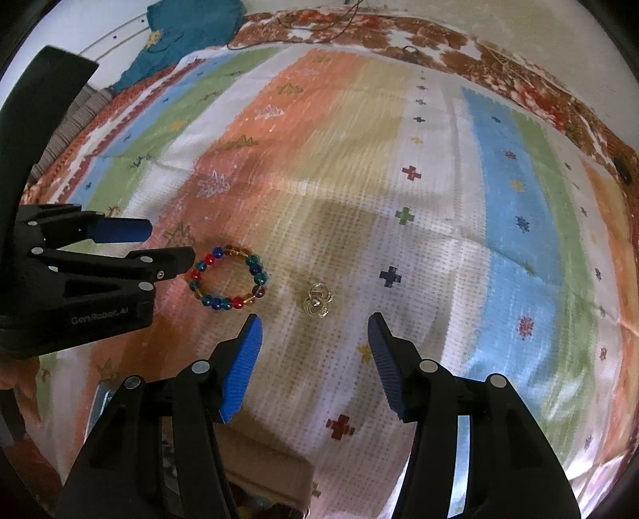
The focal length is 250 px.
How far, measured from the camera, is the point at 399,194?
209 mm

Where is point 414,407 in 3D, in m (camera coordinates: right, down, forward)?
(0.031, 0.047, 0.064)

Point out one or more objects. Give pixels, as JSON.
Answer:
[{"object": "cable", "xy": [349, 23]}]

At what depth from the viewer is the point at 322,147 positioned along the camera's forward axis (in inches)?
9.46

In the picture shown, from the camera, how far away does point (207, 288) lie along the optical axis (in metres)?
0.185

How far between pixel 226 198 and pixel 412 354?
0.208 m

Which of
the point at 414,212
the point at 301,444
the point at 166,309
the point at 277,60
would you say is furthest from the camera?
the point at 277,60

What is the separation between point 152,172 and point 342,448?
343 mm

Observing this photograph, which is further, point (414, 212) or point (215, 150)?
point (215, 150)

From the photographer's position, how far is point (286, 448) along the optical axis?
134 millimetres

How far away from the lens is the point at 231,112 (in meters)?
0.280

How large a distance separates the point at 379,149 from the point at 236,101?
226 mm

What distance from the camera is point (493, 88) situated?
0.344 meters

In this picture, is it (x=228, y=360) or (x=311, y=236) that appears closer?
(x=228, y=360)

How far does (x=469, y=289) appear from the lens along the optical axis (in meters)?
0.170

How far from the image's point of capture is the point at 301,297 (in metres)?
0.178

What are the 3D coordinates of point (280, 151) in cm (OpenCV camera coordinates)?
(-4.1, -11.7, 24.1)

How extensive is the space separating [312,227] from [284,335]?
0.089 metres
